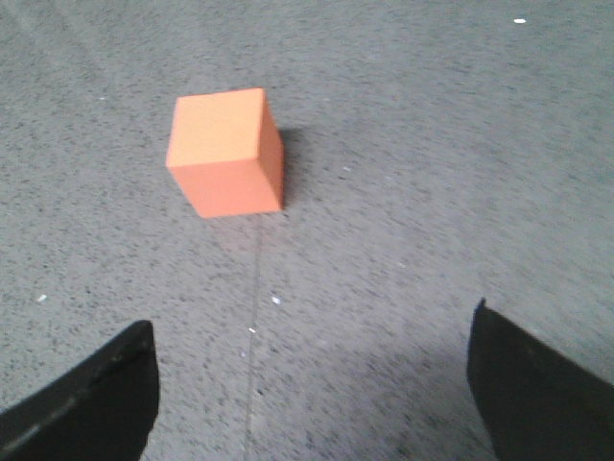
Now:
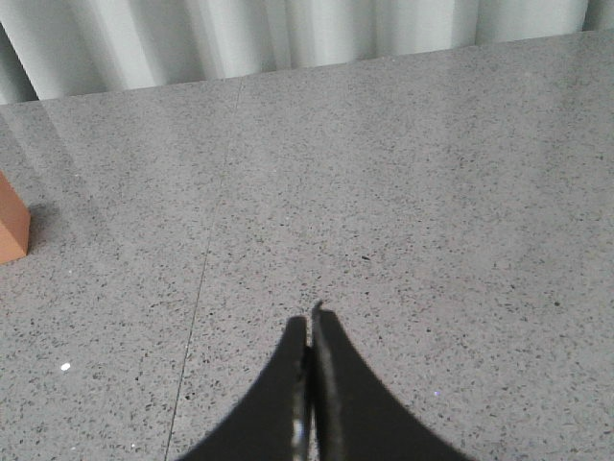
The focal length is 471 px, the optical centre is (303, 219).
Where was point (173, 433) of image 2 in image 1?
[246, 430]
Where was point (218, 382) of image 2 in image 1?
[287, 376]
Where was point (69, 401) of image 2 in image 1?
hidden
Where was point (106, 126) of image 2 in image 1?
[127, 27]
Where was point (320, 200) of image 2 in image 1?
[386, 145]
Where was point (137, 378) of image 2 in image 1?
[204, 366]
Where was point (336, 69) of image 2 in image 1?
out of view
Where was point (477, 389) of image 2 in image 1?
hidden
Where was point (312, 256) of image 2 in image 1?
[379, 224]
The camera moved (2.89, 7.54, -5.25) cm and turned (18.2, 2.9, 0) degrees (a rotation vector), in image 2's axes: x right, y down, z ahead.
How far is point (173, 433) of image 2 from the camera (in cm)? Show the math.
Same point in image 1: (246, 430)
Lens distortion: small
With the camera's turn undone = (246, 430) rotated by (-18.2, -2.9, 0) degrees = (205, 651)
Parallax in y = 651 - 433 = 218 px
Pixels from centre = 651 - 219 = 432 px
Depth = (focal length * move down - pixels from centre * move ahead) / parallax = (471 * 7.54 - 432 * (-5.25)) / 218 = (3551.34 - (-2268)) / 218 = 5819.34 / 218 = 26.7 cm
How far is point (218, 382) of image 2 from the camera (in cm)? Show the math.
Same point in image 1: (287, 376)
Lens distortion: small
With the camera's turn undone = (287, 376) rotated by (-18.2, -2.9, 0) degrees = (258, 570)
Parallax in y = 570 - 382 = 188 px
Pixels from centre = 570 - 219 = 351 px
Depth = (focal length * move down - pixels from centre * move ahead) / parallax = (471 * 7.54 - 351 * (-5.25)) / 188 = (3551.34 - (-1842.75)) / 188 = 5394.09 / 188 = 28.7 cm
